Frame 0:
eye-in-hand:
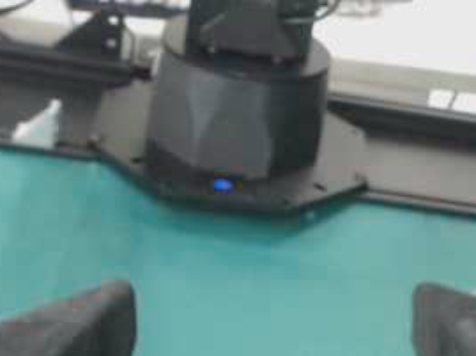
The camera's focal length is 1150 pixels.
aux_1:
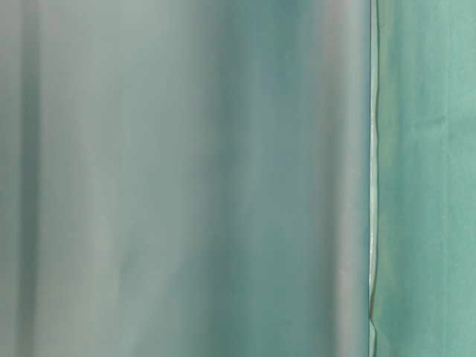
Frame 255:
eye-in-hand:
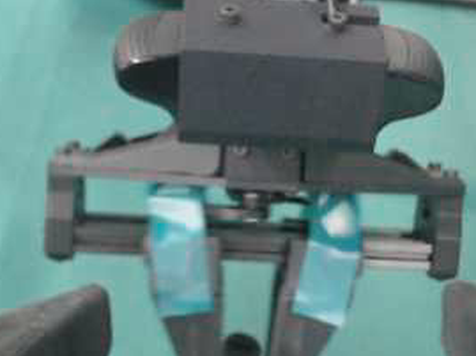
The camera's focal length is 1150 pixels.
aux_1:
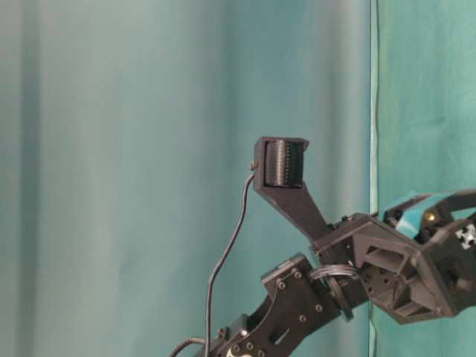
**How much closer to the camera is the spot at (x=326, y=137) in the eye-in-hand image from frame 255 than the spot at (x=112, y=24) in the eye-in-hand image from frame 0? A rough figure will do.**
28 inches

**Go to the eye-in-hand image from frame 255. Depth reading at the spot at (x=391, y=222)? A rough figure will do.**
Around 23 inches

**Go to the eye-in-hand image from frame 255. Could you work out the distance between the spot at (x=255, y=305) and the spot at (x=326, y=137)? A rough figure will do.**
Around 9 inches

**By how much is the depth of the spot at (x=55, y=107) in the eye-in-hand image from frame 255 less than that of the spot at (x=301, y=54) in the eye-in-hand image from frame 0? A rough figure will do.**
7 inches

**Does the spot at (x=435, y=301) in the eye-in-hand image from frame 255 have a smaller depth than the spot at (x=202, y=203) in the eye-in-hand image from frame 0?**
Yes

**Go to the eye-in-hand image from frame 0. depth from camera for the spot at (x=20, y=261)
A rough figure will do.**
Around 28 inches

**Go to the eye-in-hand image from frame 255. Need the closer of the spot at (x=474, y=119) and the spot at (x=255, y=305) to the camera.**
The spot at (x=255, y=305)

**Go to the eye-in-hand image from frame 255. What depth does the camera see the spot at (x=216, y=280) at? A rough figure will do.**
Around 15 inches

